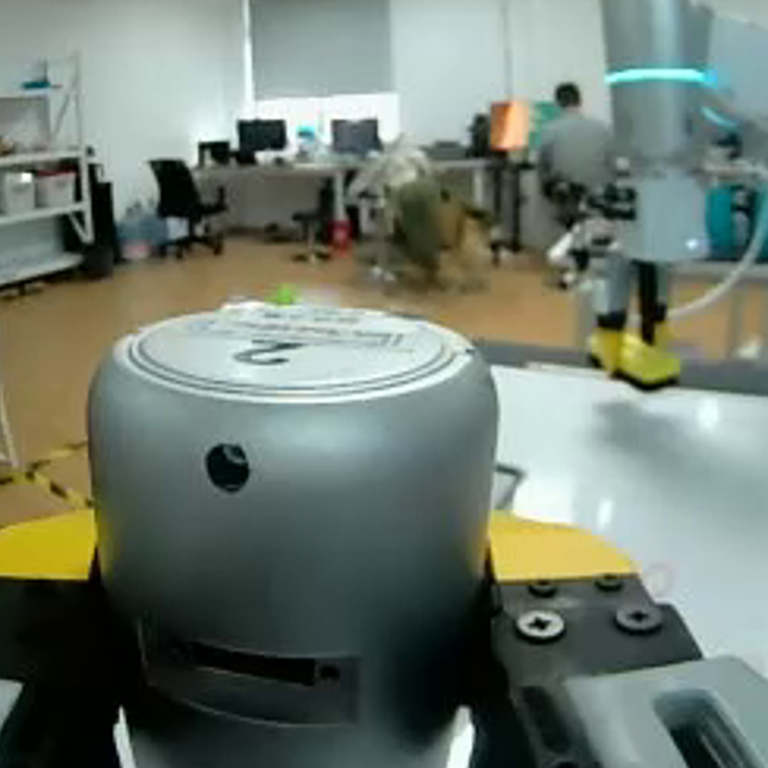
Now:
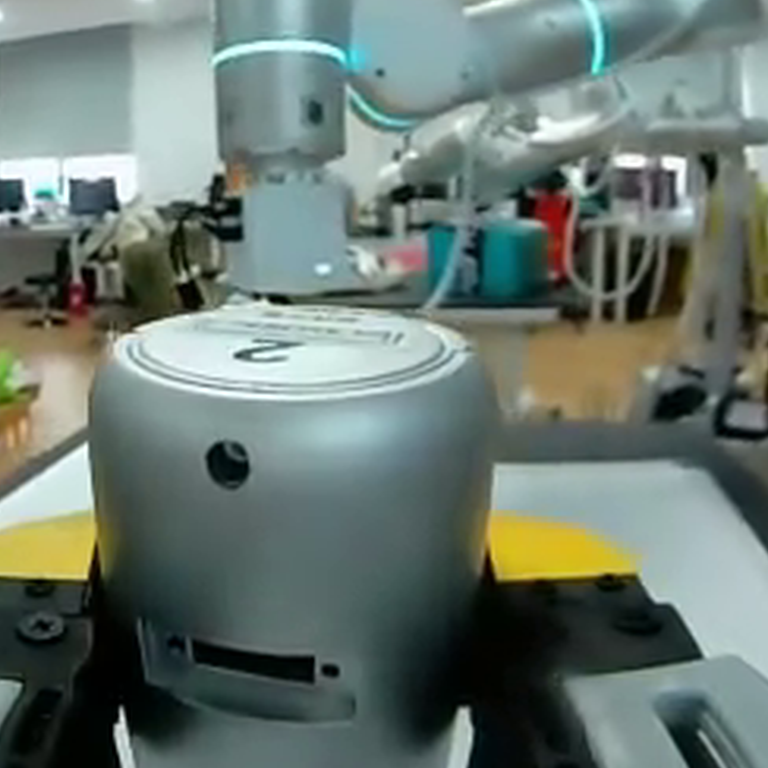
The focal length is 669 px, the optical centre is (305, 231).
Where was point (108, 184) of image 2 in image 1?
[371, 124]
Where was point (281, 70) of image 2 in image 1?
[663, 93]
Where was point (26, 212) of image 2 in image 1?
[289, 151]
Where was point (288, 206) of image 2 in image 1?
[671, 195]
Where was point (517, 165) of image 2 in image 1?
out of view
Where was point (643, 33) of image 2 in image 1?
out of view
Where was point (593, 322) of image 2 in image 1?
out of view
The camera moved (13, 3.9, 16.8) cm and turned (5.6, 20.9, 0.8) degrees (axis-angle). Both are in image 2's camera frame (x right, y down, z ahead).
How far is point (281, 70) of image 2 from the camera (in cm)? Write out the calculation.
Same point in image 1: (663, 93)
Lens distortion: too large to triangulate
Depth: about 45.0 cm
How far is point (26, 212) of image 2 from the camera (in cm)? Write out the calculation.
Same point in image 1: (289, 151)
Lens distortion: too large to triangulate
Depth: about 523.8 cm
